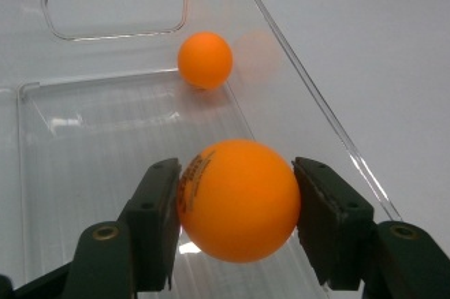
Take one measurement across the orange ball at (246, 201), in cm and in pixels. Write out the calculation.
Physical size ≈ 3.4 cm
Opposite edges: (178, 201), (300, 201)
Apparent size = 300 − 178 = 122 px
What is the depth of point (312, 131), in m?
0.233
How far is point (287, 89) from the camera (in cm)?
25.2
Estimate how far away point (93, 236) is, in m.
0.068
